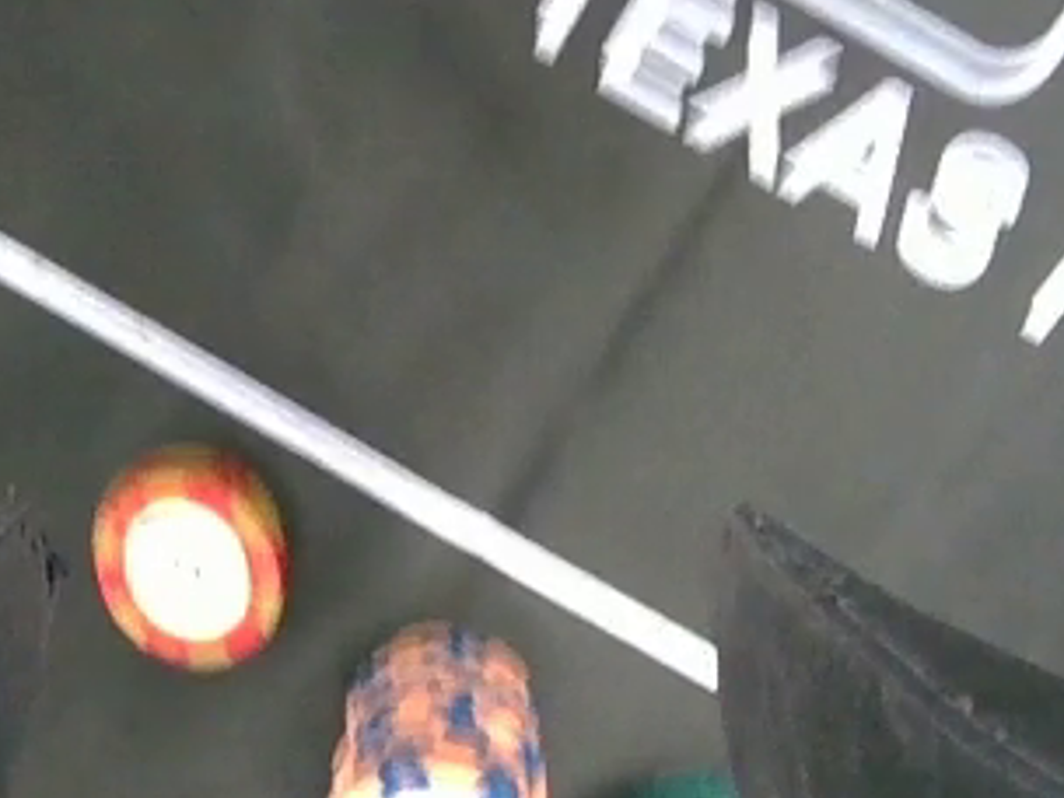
Wider than 2 cm? I mean the orange-and-red chip located at (187, 544). Answer: Yes.
